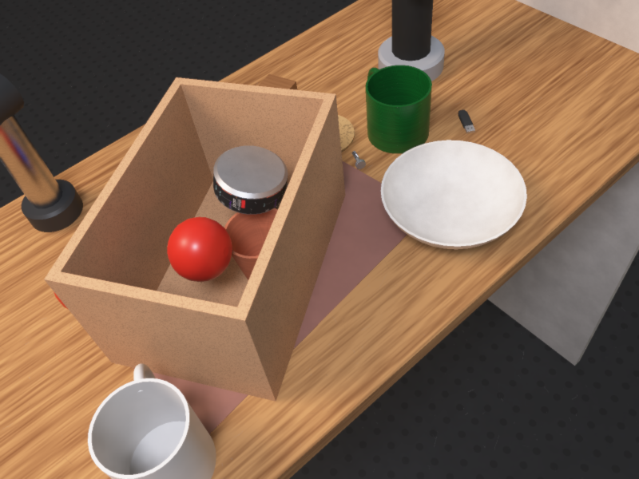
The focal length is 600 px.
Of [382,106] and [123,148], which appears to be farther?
[123,148]

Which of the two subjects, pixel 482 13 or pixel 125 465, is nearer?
pixel 125 465

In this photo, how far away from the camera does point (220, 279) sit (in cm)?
74.5

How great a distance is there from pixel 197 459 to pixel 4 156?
1.444 ft

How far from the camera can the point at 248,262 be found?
67.3cm

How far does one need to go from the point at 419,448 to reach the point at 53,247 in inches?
40.66

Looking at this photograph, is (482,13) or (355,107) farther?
(482,13)

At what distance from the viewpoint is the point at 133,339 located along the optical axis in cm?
61.5

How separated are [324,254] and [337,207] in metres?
0.068

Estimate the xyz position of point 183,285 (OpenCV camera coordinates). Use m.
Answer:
(-0.168, 0.057, 0.744)

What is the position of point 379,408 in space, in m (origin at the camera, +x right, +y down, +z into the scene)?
(0.153, 0.435, 1.554)

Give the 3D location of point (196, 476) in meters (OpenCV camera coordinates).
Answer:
(-0.115, 0.222, 0.567)

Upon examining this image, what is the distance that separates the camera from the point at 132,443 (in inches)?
24.17

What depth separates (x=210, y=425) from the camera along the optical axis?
2.080ft

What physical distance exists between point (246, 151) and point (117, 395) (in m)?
0.307

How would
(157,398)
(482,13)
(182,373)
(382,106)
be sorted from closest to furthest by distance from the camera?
(157,398)
(182,373)
(382,106)
(482,13)

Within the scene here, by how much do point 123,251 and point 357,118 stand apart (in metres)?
0.417

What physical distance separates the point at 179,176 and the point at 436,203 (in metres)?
0.330

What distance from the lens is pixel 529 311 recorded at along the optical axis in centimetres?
159.0

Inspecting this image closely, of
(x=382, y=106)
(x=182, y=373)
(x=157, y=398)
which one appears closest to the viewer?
(x=157, y=398)

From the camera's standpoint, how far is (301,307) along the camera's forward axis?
68.4cm

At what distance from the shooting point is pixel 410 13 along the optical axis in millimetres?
862

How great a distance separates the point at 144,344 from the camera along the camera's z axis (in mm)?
617
